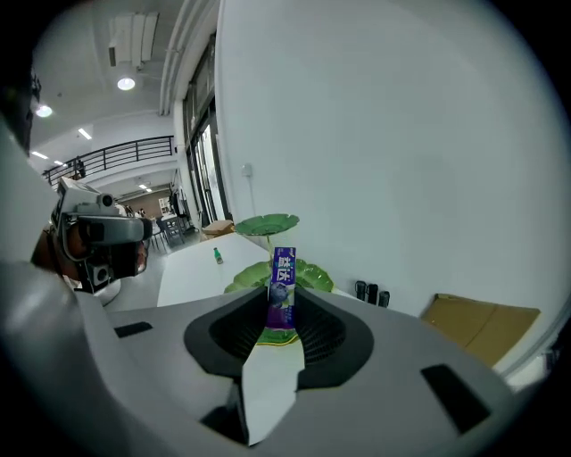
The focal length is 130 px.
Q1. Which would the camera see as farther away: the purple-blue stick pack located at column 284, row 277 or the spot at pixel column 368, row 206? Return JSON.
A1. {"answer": "spot at pixel column 368, row 206"}

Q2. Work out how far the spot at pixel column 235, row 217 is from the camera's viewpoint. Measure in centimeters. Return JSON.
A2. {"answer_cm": 124.7}

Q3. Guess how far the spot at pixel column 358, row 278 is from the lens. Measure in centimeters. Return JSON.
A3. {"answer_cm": 54.3}

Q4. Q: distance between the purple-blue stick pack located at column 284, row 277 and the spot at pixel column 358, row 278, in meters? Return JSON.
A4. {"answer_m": 0.590}

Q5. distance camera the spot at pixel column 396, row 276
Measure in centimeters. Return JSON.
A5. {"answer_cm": 41.5}

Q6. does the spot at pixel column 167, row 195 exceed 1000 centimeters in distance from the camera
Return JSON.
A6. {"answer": false}

